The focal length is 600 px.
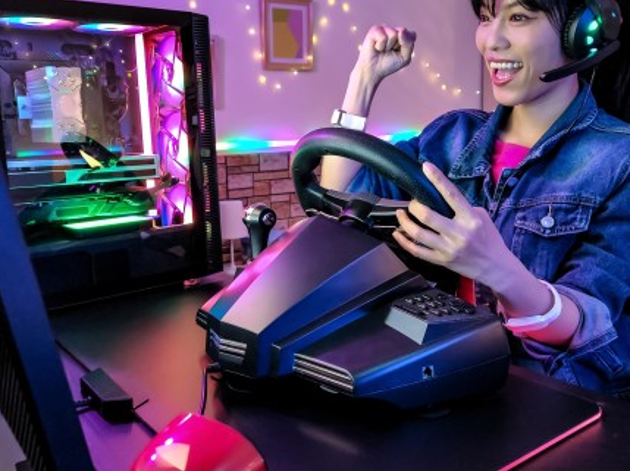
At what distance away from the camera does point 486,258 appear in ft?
2.20

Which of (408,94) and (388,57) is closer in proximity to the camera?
(388,57)

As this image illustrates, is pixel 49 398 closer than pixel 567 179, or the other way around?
pixel 49 398

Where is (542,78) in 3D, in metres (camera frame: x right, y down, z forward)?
(0.37, -0.26, 0.97)

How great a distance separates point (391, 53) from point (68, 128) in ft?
2.60

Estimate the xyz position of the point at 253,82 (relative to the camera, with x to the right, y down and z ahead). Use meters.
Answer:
(-0.26, -0.63, 2.45)

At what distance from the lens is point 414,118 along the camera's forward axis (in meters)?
2.99

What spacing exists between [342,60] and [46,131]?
1.61 meters

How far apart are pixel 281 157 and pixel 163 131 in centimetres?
105

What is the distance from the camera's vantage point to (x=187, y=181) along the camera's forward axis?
1.35 m

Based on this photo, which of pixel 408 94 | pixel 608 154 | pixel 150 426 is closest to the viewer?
pixel 150 426

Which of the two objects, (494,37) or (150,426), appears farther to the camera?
(494,37)

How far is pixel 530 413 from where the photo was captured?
0.58 metres

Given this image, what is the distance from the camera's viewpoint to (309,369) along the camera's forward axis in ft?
1.86

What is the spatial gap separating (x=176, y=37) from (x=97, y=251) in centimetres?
53

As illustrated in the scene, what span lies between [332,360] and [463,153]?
2.36 ft

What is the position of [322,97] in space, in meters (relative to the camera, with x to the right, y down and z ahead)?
(0.03, -0.62, 2.66)

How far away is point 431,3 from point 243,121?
122cm

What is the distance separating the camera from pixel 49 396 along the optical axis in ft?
0.98

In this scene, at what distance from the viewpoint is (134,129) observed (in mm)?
1554

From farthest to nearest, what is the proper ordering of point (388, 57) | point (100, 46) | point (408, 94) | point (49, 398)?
point (408, 94), point (100, 46), point (388, 57), point (49, 398)

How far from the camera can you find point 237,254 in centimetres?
235

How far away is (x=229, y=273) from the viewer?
1.35 m
